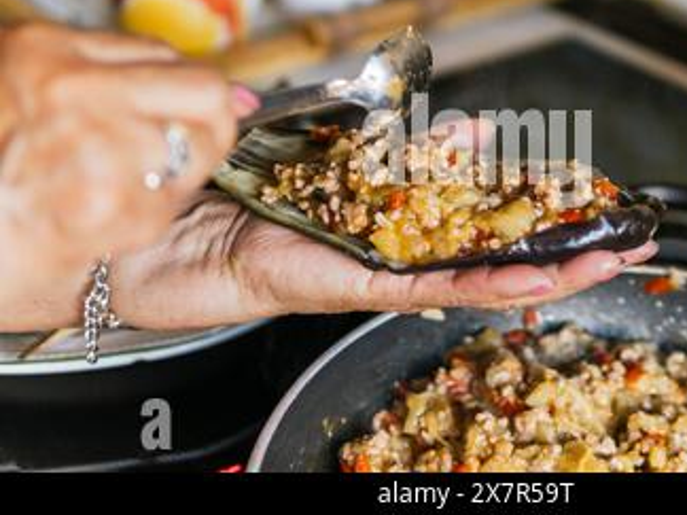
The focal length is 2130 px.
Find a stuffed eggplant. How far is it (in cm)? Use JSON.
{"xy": [429, 202], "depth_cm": 83.0}
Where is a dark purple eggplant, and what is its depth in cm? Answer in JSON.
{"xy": [524, 251], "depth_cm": 80.6}
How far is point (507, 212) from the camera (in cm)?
82.4
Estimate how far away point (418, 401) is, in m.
0.876
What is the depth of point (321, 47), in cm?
115.5
